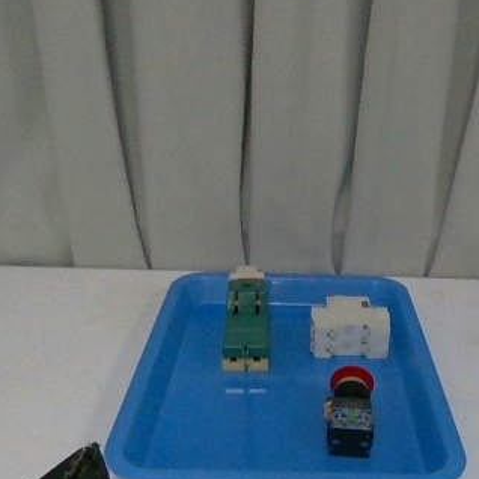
What would you say the width of the white breaker is? A rough figure will do. -> ~8 centimeters
Find the depth of the blue tray. A rough figure will do. -> ~51 centimeters
what is distance of the white breaker to the camera
A rough figure will do. -> ~58 centimeters
